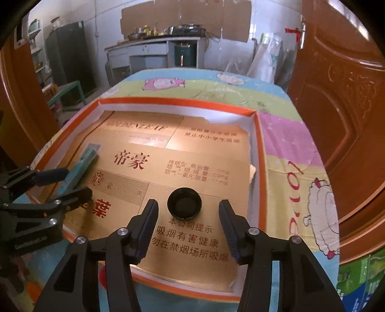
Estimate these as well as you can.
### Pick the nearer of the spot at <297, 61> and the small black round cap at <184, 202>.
small black round cap at <184, 202>

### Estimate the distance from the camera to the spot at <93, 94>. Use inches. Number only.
77.1

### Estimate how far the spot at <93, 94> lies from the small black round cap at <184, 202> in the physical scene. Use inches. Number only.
108.9

